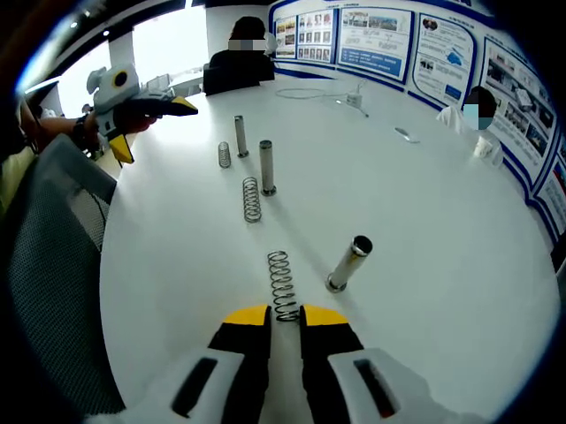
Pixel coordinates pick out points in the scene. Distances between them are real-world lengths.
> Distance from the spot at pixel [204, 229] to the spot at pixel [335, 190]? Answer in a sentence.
As the crow flies, the spot at pixel [335, 190] to the spot at pixel [204, 229] is 14.3 centimeters.
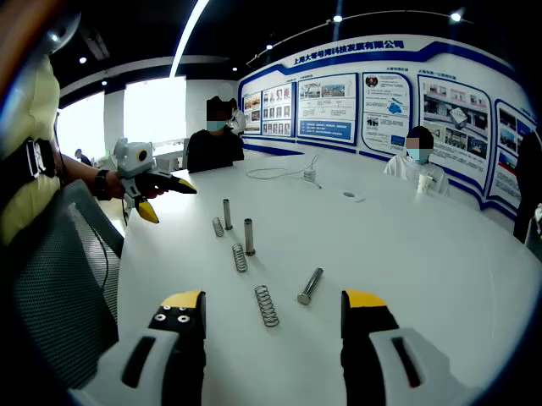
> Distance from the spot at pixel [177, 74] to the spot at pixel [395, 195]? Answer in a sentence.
As the crow flies, the spot at pixel [395, 195] to the spot at pixel [177, 74] is 499.4 centimeters.
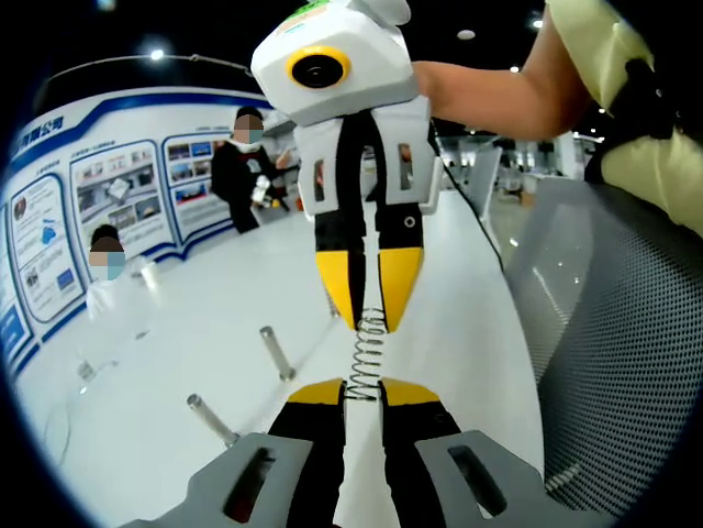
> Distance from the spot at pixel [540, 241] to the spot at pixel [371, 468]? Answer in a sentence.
As the crow flies, the spot at pixel [371, 468] to the spot at pixel [540, 241] is 32.6 centimeters.
